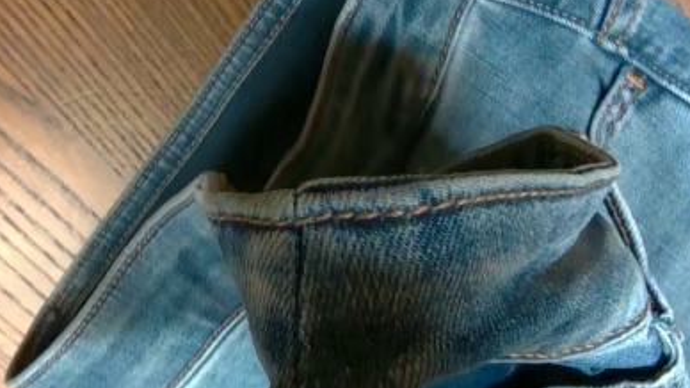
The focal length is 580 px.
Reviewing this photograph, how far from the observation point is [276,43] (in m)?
0.181

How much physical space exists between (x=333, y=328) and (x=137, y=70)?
131 millimetres

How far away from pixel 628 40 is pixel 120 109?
0.167 m

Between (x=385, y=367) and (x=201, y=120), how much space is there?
12.3cm

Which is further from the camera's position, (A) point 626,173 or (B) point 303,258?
(A) point 626,173

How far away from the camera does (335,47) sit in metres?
0.182

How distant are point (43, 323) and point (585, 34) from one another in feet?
0.691

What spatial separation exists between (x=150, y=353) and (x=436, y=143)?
4.80 inches

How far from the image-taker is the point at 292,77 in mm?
184

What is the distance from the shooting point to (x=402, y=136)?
0.192 meters

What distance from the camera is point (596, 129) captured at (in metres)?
0.197

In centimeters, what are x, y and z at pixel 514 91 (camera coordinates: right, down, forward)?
(5.6, -3.4, 19.2)

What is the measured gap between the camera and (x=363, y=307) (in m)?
0.086

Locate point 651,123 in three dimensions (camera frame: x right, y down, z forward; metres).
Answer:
(0.106, -0.024, 0.200)

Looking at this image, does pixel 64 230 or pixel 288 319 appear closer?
pixel 288 319

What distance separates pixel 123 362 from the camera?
0.199 meters

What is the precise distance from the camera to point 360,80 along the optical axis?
0.611ft

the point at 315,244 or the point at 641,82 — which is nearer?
the point at 315,244

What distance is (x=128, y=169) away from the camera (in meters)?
0.193

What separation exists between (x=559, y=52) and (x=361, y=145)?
0.071 meters

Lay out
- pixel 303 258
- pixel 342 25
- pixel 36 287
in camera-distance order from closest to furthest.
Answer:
pixel 303 258 → pixel 342 25 → pixel 36 287

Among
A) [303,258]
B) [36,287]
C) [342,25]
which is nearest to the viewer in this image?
[303,258]

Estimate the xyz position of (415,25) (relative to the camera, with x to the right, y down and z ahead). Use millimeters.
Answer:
(22, -53, 183)
